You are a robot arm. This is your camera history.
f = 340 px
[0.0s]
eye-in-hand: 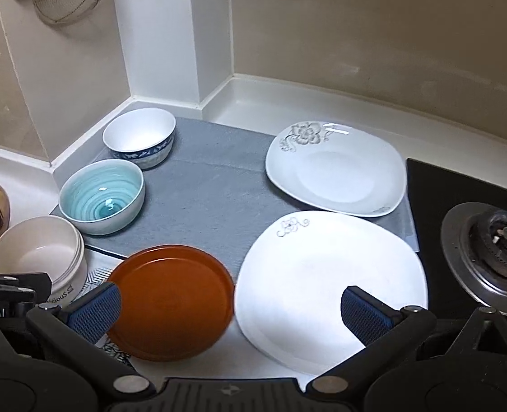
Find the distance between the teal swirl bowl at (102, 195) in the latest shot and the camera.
Around 46.7 centimeters
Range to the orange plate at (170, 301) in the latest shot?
Around 35.4 centimeters
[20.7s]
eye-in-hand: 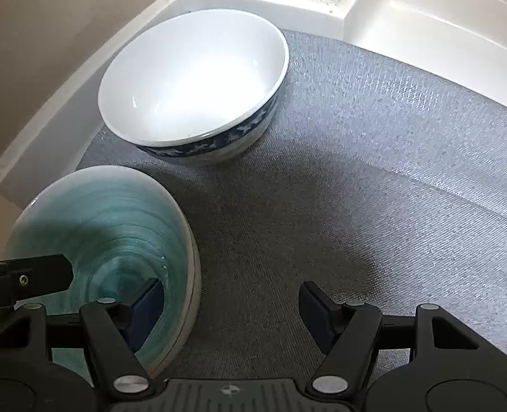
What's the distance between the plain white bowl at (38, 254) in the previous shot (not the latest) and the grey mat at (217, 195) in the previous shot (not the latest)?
Around 26.6 centimeters
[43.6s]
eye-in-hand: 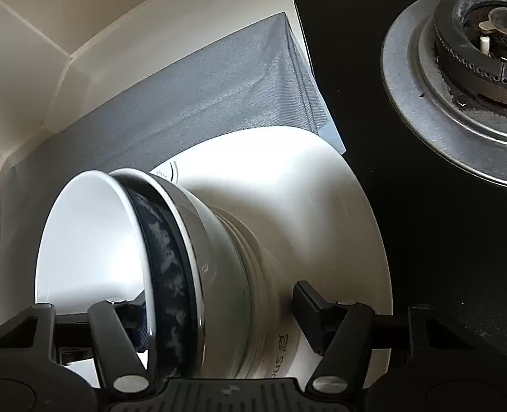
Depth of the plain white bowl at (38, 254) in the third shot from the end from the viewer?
Around 37.3 centimeters
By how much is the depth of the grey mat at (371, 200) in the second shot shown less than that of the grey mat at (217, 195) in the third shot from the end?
28.8 centimeters
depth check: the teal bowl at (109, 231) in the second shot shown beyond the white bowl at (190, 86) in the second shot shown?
Nope
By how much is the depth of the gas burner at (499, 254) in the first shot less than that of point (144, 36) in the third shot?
10.2 centimeters
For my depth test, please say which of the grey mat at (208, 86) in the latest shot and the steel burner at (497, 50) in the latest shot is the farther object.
The grey mat
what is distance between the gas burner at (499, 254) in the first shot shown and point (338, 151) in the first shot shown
Around 30.8 centimeters
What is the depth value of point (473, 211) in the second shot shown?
Around 18.3 centimeters
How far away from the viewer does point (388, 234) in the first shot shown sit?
Around 38.9 centimeters
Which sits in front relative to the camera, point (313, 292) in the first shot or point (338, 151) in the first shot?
Point (313, 292) in the first shot
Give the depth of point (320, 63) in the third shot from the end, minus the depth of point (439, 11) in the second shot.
31.9 centimeters
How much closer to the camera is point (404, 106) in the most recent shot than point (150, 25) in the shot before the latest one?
5.0 centimeters
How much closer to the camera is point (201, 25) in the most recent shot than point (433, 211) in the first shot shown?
8.8 centimeters
